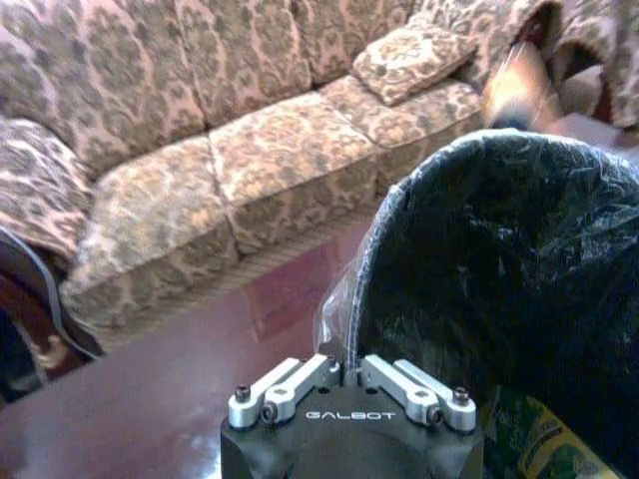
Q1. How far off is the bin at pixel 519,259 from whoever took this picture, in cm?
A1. Roughly 28.6 cm.

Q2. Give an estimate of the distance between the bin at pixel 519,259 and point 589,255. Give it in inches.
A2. About 1.9 in, straight-line.

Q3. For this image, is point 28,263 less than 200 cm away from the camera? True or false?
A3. true

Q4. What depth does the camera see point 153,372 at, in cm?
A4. Looks like 65.0 cm.

